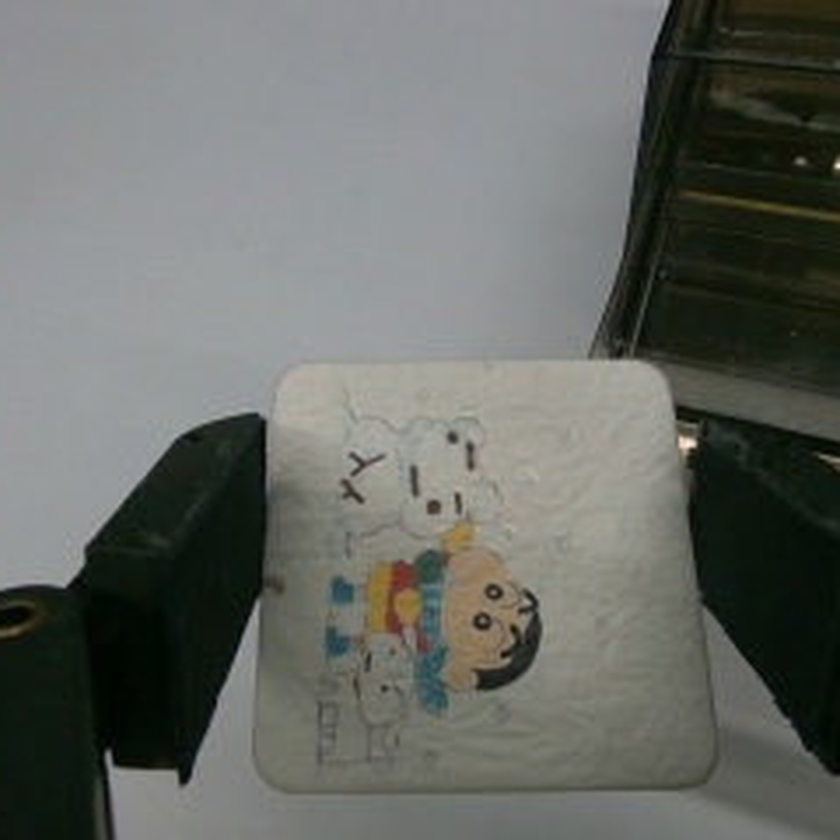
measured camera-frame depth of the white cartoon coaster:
84 mm
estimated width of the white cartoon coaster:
49 mm
